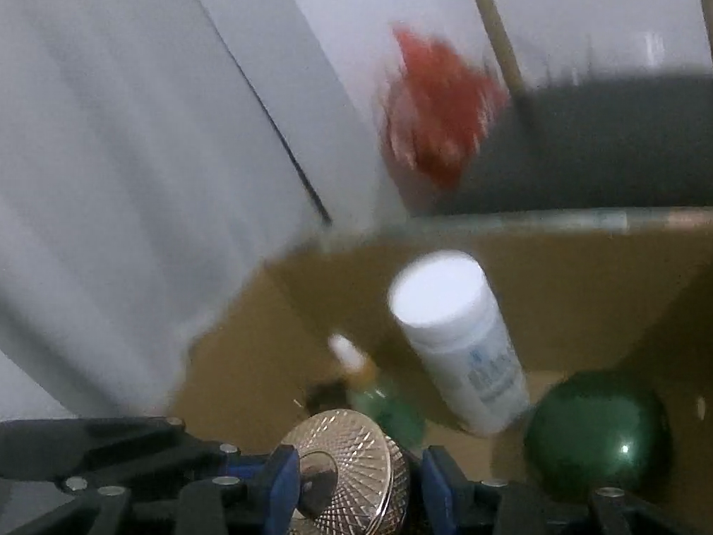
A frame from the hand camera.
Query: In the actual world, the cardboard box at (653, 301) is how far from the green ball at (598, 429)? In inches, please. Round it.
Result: around 3 in
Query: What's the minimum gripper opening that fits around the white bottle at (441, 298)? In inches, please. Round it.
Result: around 2 in
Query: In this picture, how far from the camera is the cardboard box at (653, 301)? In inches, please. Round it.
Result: around 10 in
